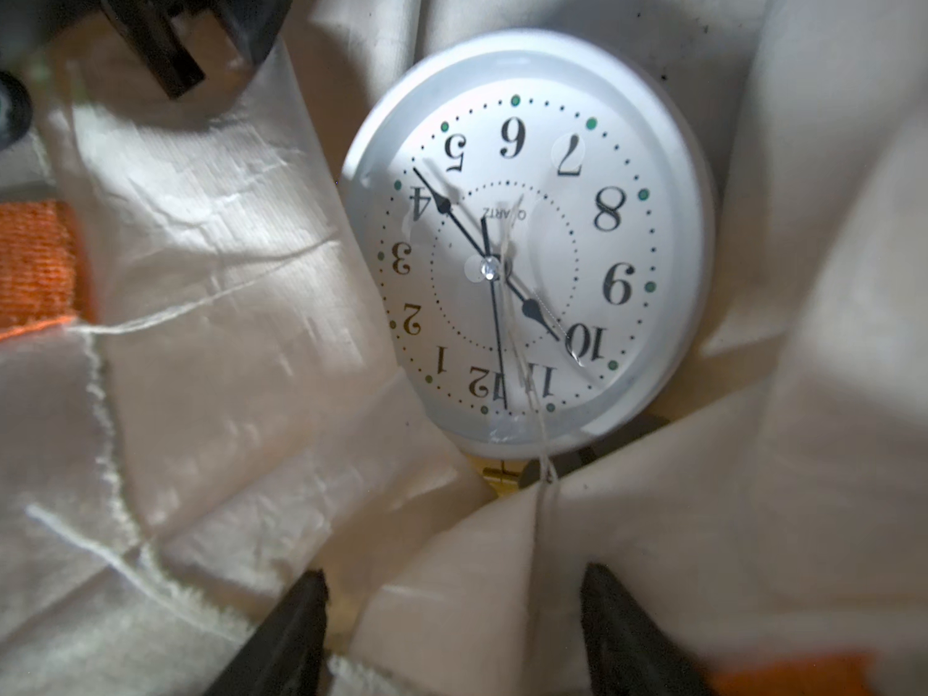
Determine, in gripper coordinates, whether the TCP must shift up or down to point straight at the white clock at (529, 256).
Up.

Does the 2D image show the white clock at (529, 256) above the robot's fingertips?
Yes.

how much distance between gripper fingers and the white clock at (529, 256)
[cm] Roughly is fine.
11 cm.

